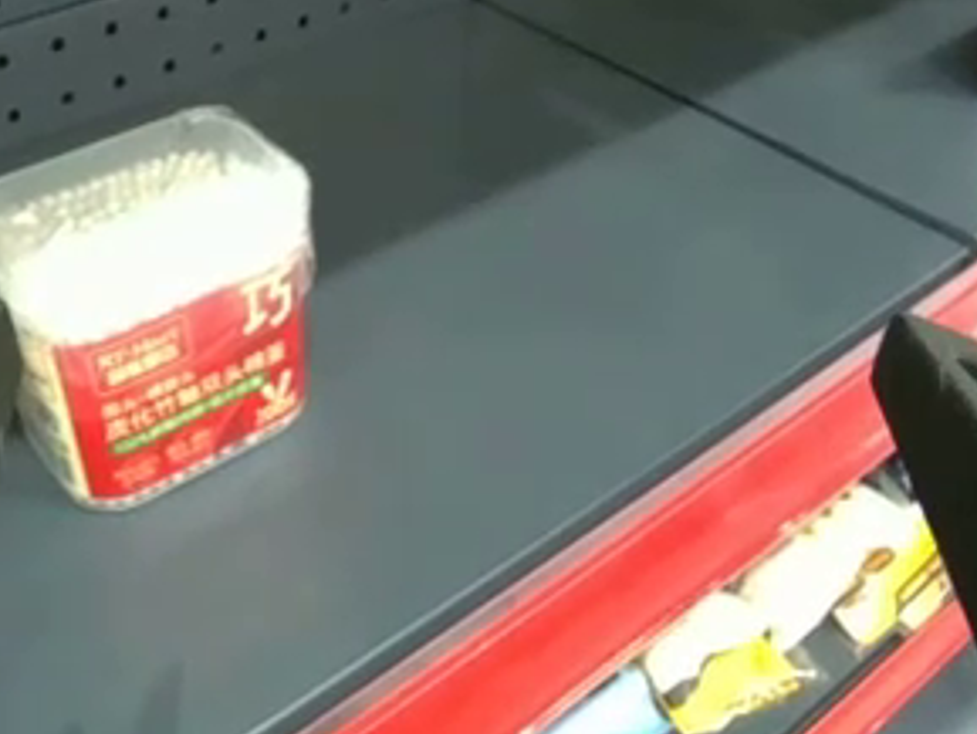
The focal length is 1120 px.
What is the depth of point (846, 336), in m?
0.387
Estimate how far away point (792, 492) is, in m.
0.375
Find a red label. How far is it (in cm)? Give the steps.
Location: (187, 383)
Opposite edges: (73, 430), (302, 347)
Size in pixels = sqrt((302 - 73)^2 + (430 - 347)^2) = 244 px
Real size ≈ 7.2 cm
Distance from the camera = focal length * real size / size in pixels = 1120 * 7.2 / 244 = 33.0 cm
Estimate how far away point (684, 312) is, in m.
0.399
